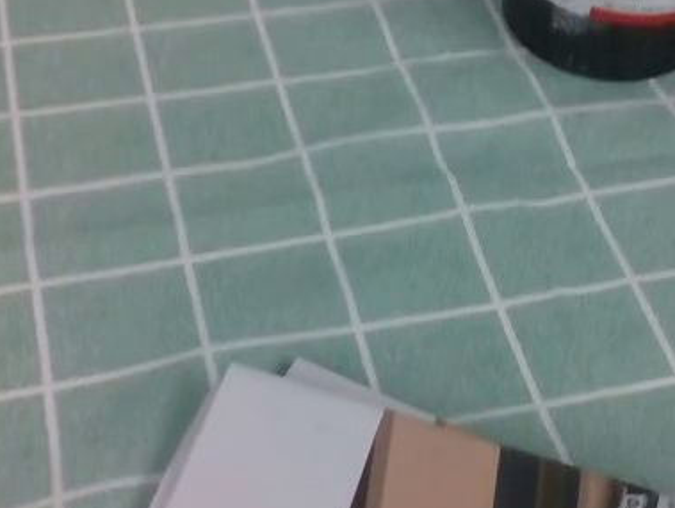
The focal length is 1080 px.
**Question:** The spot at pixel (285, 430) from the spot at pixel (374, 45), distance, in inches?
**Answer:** Approx. 7.8 inches.

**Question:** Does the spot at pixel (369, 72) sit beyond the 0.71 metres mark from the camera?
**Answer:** No.

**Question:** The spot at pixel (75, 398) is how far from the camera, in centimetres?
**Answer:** Approx. 33.1 centimetres.

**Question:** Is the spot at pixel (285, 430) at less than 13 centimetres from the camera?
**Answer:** No.

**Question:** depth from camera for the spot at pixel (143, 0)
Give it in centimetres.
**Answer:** Approx. 45.8 centimetres.

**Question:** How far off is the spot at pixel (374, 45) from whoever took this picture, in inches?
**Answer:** Approx. 17.5 inches.

